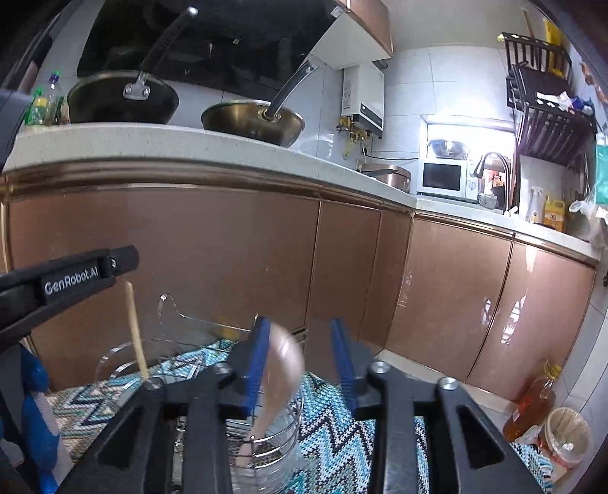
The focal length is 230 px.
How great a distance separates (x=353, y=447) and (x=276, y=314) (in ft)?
1.015

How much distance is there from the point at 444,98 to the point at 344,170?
1.393 m

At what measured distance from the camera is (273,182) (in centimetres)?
38.3

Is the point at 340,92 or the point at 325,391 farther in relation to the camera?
the point at 340,92

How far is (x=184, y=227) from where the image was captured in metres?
0.297

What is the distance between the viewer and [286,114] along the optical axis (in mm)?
532

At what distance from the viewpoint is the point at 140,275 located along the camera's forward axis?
0.264 meters

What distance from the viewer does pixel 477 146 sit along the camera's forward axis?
1003mm

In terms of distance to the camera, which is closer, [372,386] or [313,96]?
[372,386]

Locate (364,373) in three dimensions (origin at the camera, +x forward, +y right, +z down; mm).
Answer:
(83, 25, 43)

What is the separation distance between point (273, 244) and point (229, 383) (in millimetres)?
350

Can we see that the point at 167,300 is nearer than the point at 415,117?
Yes

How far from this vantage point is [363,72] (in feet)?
3.471

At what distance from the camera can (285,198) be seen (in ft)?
1.348

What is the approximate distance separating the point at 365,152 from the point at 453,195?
68.1cm

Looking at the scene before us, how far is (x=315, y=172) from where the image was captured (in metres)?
0.435

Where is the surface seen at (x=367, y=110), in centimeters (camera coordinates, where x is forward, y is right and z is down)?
(117.3, 41.2, -95.2)

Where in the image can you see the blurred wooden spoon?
(279, 376)
